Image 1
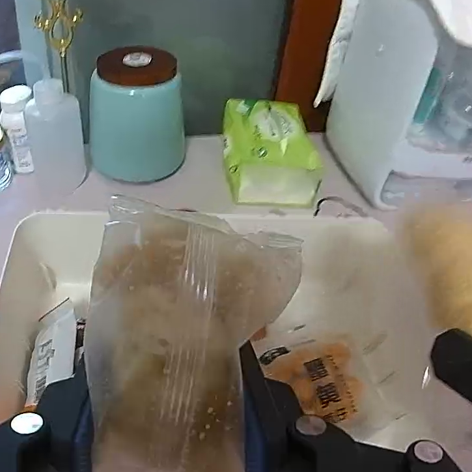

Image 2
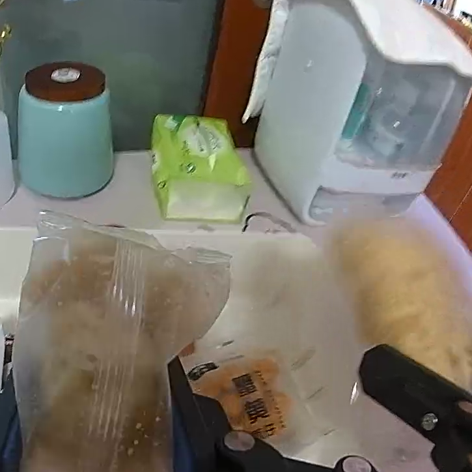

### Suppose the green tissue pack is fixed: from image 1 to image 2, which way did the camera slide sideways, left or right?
Right

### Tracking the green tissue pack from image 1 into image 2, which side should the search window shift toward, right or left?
Left

